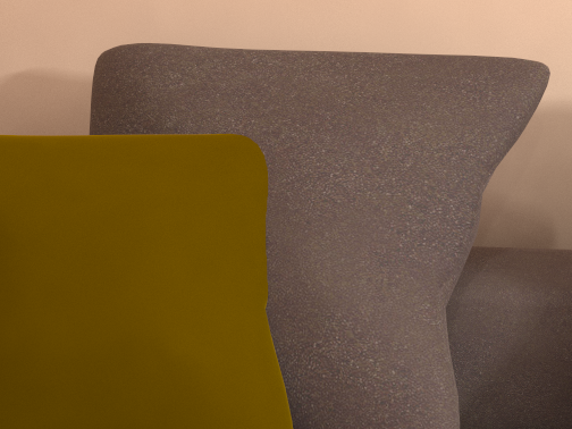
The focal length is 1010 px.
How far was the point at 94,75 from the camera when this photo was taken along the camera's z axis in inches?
69.2

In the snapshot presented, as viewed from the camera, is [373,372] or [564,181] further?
[564,181]

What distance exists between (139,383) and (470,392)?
1.74 ft

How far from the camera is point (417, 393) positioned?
4.41 feet

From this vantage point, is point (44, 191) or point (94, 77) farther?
point (94, 77)

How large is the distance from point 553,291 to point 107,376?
66 centimetres

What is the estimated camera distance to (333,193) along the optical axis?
4.62ft

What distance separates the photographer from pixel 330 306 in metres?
1.36

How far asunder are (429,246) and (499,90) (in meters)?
0.27

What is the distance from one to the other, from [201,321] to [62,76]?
2.80 feet

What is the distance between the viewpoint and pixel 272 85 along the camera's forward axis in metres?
1.54

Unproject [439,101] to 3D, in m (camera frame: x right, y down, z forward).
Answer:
(0.23, -0.17, 1.49)

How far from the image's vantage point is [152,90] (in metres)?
1.59

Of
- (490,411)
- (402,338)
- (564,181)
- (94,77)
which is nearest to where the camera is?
(402,338)

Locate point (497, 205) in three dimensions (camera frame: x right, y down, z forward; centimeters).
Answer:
(40, -2, 191)

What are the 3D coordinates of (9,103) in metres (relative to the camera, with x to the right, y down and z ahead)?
(-0.54, -0.22, 2.01)

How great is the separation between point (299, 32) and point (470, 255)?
55cm

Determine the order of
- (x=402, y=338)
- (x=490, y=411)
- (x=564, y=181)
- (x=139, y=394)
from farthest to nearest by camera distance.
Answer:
(x=564, y=181), (x=490, y=411), (x=402, y=338), (x=139, y=394)

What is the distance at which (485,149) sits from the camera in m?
1.47

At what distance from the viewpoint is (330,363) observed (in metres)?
1.36

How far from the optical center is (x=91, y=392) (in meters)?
1.28

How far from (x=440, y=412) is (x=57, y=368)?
0.51 meters

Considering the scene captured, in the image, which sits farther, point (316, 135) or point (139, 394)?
point (316, 135)
